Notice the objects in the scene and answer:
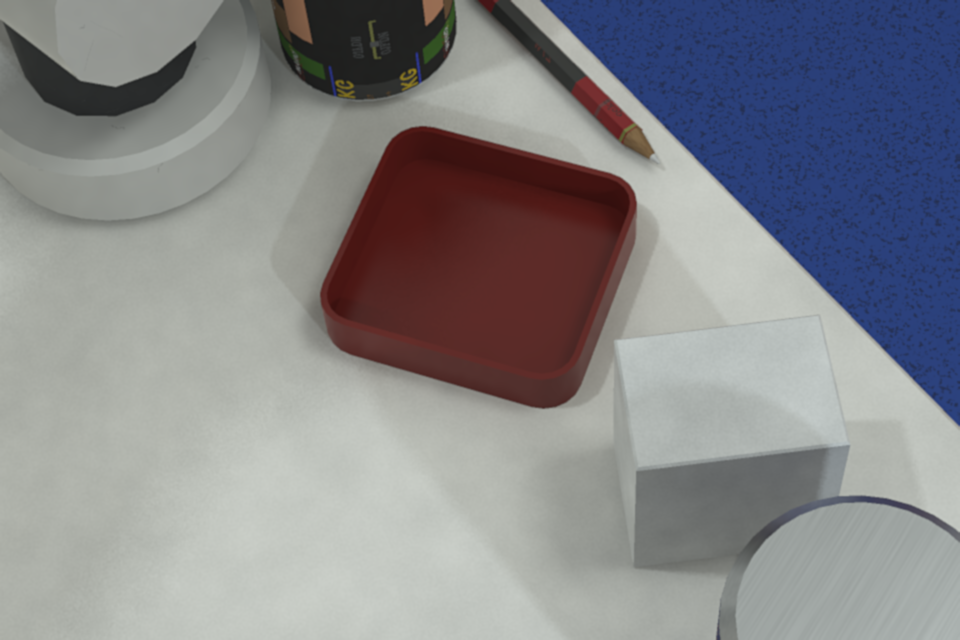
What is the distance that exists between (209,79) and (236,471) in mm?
141

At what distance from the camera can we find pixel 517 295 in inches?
26.93

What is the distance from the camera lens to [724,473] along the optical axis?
58.2cm

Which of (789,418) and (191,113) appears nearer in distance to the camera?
(789,418)

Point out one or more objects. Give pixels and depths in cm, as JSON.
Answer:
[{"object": "box", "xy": [723, 434], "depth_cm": 57.8}]

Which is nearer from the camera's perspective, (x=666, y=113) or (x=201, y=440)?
(x=201, y=440)

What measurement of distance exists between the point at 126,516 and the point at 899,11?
1.053 meters

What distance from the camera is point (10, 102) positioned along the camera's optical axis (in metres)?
0.699

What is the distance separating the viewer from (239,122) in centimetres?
70.4

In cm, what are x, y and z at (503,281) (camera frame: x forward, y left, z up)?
(68.7, -0.8, 1.3)

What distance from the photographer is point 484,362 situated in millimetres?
652

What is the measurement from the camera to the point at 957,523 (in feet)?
2.082

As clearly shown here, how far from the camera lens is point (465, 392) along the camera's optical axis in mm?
669

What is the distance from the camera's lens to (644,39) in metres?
1.557

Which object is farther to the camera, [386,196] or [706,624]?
[386,196]

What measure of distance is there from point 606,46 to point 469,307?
0.904 metres

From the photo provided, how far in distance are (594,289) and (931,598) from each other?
210 mm

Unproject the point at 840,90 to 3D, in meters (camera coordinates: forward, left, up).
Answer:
(1.522, -0.274, 0.175)
